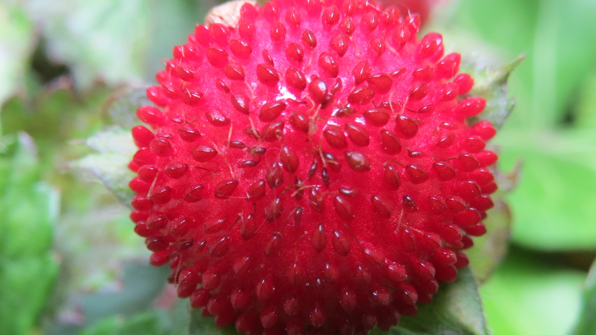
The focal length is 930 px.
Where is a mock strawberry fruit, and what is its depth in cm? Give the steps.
Position in the image: (311, 168)
Endpoints: (141, 235), (482, 100)
Size in pixels = sqrt((482 - 141)^2 + (235 - 100)^2) = 367 px
Physical size ≈ 1.2 cm
Distance from the camera = focal length * physical size / size in pixels = 930 * 1.2 / 367 = 3.0 cm
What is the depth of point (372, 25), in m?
0.032
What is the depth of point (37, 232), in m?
0.040
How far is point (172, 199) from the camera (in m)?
0.031
